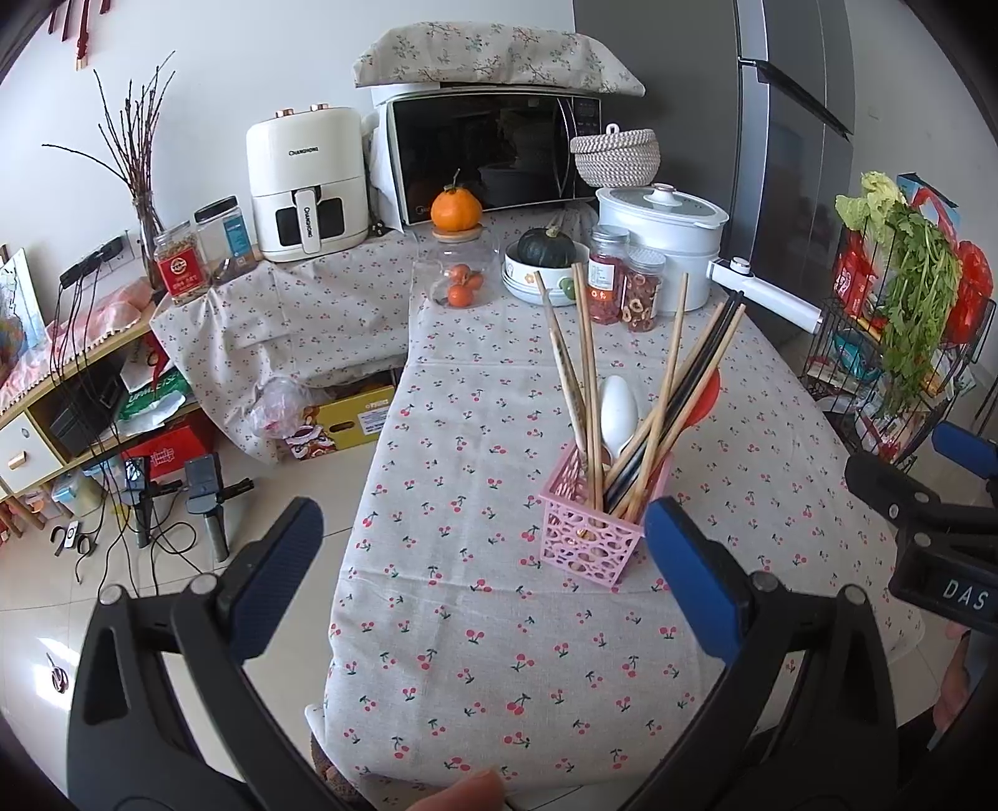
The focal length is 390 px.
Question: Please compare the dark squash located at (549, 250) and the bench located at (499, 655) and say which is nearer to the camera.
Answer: the bench

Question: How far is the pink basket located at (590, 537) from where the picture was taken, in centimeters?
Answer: 24.4 cm

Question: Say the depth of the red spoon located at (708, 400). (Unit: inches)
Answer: 9.0 in

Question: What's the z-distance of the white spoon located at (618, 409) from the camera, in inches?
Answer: 10.1 in

